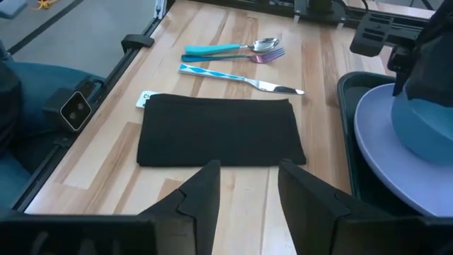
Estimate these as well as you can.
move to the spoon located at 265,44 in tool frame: right by 6.5cm, then up by 5.1cm, then forward by 40.0cm
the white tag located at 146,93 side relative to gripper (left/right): left
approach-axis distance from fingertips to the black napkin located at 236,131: 22.6cm
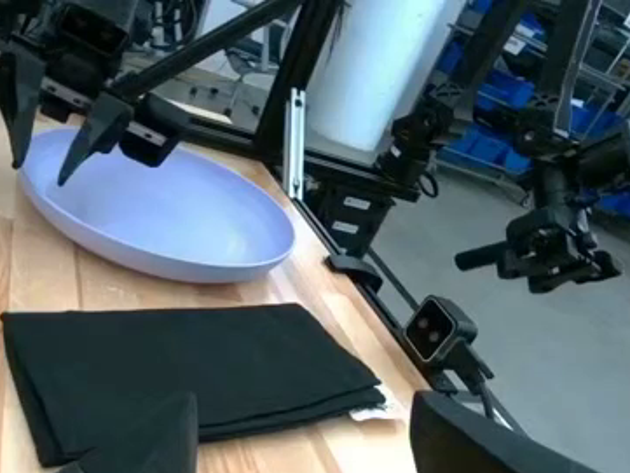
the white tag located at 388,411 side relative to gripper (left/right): right
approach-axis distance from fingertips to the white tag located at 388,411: 26.3cm
